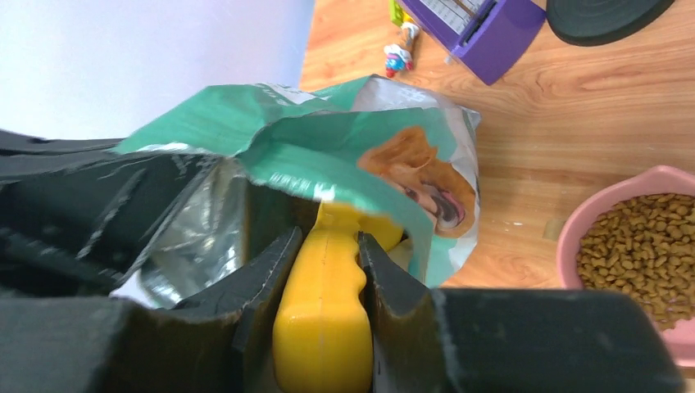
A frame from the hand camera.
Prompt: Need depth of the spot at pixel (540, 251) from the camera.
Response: 0.351m

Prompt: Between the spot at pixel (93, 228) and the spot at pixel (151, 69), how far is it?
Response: 0.594m

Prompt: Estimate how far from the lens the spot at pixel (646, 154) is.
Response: 0.298m

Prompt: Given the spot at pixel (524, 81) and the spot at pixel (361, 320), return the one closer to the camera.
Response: the spot at pixel (361, 320)

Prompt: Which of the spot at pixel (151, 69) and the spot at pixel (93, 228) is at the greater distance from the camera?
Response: the spot at pixel (151, 69)

